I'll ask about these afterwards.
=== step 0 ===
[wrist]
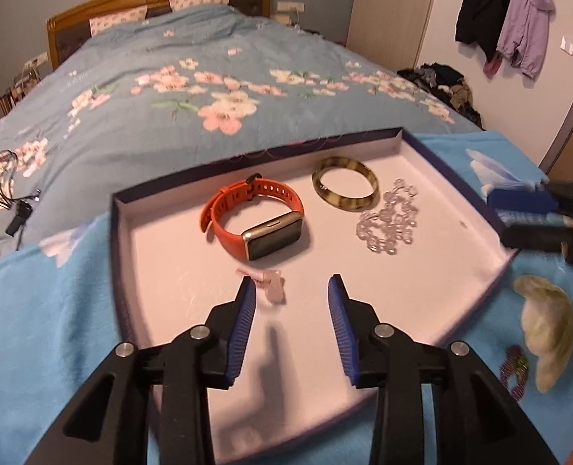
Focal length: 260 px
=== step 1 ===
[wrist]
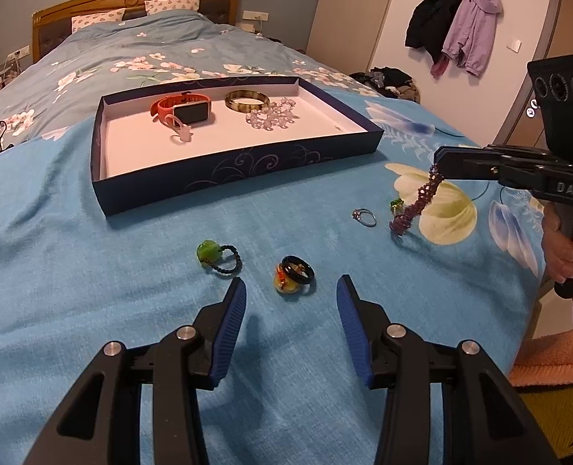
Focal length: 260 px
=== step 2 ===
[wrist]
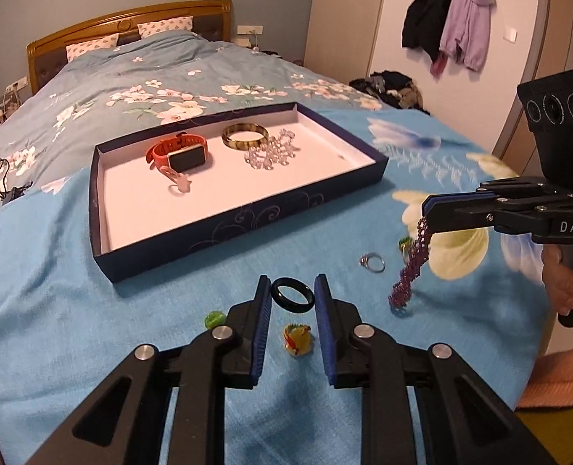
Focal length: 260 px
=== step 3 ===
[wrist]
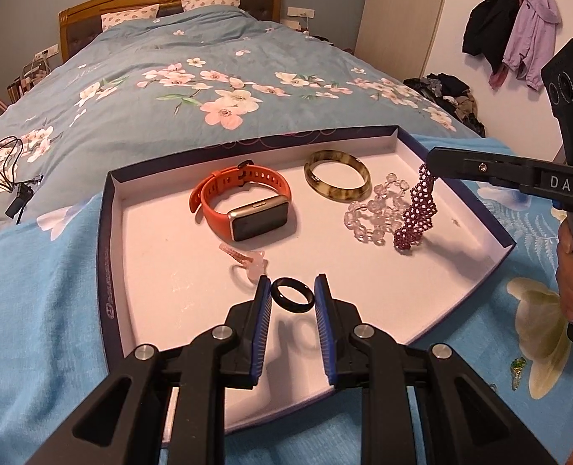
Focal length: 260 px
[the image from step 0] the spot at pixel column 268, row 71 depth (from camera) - 68 cm
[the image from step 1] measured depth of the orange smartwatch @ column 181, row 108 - 24 cm
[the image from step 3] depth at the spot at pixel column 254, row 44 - 92 cm
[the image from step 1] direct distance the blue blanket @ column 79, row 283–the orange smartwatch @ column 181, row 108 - 20 cm
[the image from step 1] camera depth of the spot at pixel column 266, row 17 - 179 cm
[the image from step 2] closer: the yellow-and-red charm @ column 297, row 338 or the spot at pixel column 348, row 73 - The yellow-and-red charm @ column 297, row 338
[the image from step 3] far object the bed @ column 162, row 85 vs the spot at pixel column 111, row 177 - The bed @ column 162, row 85
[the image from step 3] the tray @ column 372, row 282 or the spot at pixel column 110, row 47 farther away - The spot at pixel column 110, row 47
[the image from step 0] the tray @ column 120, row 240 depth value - 15 cm
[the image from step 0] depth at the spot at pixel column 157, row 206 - 18 cm
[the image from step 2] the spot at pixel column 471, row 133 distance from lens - 124 cm
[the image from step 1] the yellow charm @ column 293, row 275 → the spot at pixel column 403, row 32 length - 209 cm
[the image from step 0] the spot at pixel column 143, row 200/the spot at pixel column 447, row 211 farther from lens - The spot at pixel column 447, row 211
